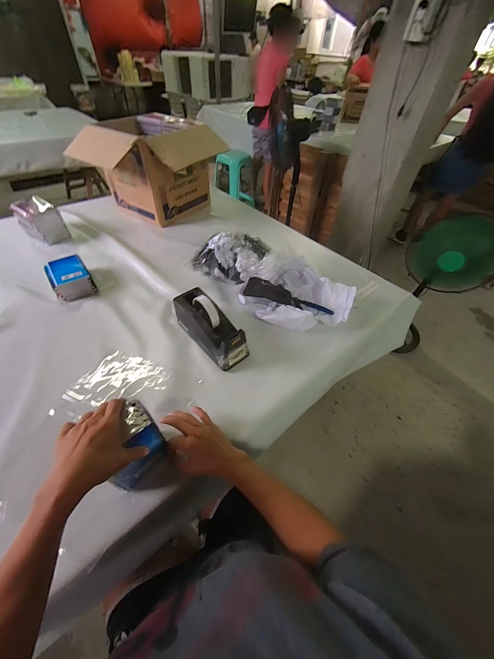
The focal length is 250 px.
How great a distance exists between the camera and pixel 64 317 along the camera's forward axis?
658 millimetres

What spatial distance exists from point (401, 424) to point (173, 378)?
4.185ft

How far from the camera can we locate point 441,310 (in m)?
1.793

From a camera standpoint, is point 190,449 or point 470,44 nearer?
point 190,449

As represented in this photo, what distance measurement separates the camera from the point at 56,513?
10.23 inches

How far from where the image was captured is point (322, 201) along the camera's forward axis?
6.685 feet

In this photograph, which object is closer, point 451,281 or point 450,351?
point 451,281

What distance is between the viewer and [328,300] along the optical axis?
70.5cm

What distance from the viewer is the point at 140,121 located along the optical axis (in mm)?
955

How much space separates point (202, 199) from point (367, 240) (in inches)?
34.17

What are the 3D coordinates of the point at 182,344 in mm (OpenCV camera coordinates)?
(-160, 37, 620)

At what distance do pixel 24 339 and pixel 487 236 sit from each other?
1.778 meters

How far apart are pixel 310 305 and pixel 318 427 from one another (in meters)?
0.800

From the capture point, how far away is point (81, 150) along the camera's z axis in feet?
2.579

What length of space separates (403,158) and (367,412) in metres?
1.205

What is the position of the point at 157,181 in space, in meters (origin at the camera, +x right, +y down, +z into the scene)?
(-0.311, -0.515, 0.871)

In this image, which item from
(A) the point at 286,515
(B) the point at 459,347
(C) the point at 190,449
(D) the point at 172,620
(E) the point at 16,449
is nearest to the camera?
(D) the point at 172,620

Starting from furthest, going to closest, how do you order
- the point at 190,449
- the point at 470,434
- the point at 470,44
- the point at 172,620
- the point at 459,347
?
the point at 459,347 → the point at 470,434 → the point at 470,44 → the point at 190,449 → the point at 172,620

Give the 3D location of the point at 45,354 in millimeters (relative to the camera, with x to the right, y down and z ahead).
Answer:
(-468, 58, 580)

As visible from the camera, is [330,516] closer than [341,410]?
Yes

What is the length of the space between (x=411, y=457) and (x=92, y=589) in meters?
1.298

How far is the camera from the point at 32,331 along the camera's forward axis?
61.9 cm

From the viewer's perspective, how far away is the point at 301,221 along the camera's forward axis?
2.339 metres
